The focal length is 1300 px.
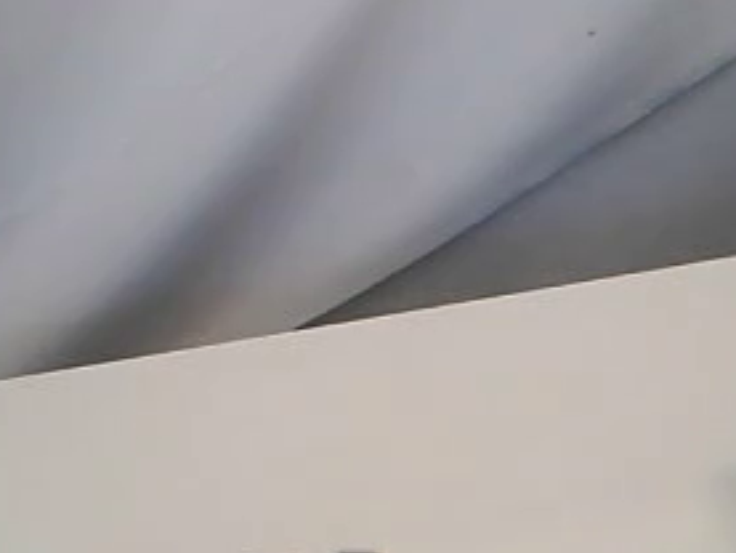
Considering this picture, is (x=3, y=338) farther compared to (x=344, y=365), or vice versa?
(x=3, y=338)

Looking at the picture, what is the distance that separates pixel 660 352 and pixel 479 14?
37.7cm

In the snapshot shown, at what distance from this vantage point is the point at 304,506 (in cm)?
55.2

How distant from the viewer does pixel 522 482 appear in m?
0.536

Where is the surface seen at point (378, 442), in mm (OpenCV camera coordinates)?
(5, 75, 589)

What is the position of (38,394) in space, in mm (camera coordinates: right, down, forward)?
(-180, 65, 705)

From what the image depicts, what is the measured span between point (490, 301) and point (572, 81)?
0.961 ft

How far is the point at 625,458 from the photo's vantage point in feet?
1.768

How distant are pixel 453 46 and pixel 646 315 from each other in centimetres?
33.4

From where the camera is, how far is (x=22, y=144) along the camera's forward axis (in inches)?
36.47

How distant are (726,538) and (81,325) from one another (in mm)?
610

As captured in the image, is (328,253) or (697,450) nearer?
(697,450)

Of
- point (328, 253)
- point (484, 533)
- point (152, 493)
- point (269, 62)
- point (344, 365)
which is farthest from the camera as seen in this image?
point (328, 253)

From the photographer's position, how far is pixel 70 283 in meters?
0.961

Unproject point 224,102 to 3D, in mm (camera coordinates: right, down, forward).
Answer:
(-101, -122, 924)

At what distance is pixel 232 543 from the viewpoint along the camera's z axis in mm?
534

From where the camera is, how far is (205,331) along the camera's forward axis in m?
0.994

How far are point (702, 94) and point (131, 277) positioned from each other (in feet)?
1.425

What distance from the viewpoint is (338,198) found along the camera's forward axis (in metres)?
0.963

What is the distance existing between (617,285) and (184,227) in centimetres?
37.2

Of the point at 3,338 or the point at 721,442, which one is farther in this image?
the point at 3,338

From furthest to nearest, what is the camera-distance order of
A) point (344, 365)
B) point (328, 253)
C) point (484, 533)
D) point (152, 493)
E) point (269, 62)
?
point (328, 253), point (269, 62), point (344, 365), point (152, 493), point (484, 533)

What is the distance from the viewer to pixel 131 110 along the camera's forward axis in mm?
921
